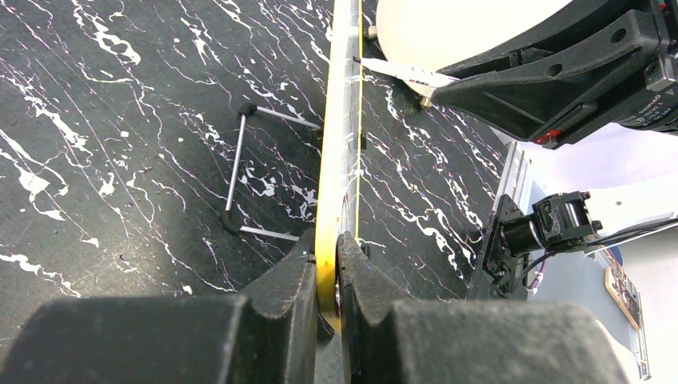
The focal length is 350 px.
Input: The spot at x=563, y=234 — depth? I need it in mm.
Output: 512 mm
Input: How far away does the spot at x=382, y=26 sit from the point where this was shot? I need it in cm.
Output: 55.6 cm
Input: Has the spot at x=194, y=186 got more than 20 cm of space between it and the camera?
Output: yes
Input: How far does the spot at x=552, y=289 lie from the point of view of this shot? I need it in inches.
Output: 25.9 in
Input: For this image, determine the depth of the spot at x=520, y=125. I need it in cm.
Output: 25.7 cm
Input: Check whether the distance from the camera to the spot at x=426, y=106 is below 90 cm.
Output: yes
